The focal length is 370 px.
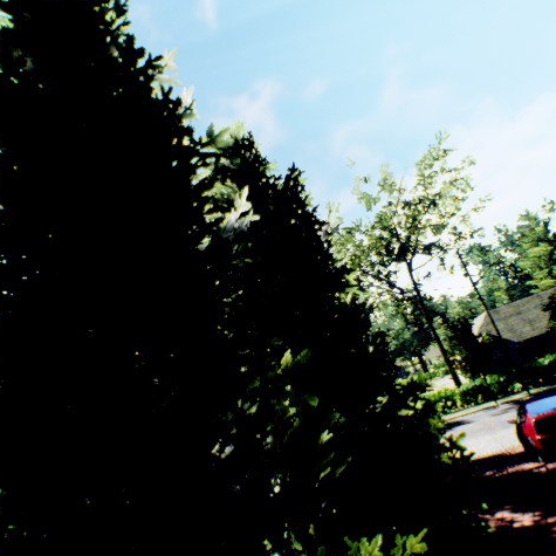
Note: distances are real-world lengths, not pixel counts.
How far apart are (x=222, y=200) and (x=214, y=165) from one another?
1394mm

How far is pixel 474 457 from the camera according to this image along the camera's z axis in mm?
17195

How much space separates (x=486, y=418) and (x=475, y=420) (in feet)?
2.30

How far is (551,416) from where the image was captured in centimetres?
994

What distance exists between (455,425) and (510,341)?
1775cm

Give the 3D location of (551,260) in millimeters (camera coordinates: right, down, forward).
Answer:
(51768, -3358, 70137)

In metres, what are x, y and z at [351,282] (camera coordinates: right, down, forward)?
(1.80, 0.11, 9.14)

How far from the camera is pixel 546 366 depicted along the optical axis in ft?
98.3

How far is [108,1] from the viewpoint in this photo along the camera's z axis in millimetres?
4334

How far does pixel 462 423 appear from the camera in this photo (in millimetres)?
25658

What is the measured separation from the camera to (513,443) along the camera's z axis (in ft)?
56.6

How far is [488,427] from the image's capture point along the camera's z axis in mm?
21755

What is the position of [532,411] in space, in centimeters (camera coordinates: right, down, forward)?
(736, 386, 1071)

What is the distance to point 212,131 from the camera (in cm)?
390

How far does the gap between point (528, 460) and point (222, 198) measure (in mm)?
12064

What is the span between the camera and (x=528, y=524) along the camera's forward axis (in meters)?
6.56

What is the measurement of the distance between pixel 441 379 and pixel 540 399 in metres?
69.5

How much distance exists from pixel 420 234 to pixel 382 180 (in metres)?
9.14
